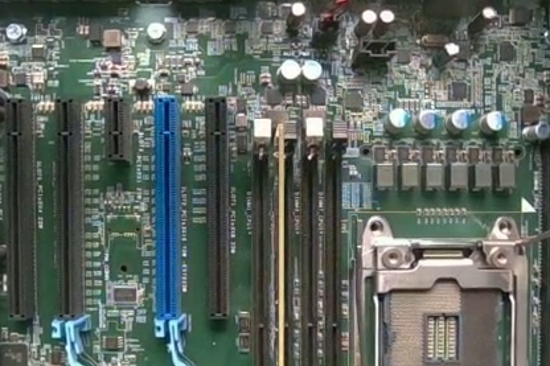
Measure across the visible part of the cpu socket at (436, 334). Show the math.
Physical span ≈ 6.7 cm
Endpoints: (374, 336), (527, 332)
Span in the image = √((527 - 374)² + (336 - 332)²) = 153 px
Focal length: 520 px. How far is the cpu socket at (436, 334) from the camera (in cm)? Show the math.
Depth = focal length · physical span / span in the image = 520 · 6.7 / 153 = 22.8 cm
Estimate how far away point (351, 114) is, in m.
0.220
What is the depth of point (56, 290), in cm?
21.9
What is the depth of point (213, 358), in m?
0.221
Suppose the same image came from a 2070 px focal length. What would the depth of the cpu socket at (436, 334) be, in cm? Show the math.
Depth = focal length · physical span / span in the image = 2070 · 6.7 / 153 = 90.6 cm
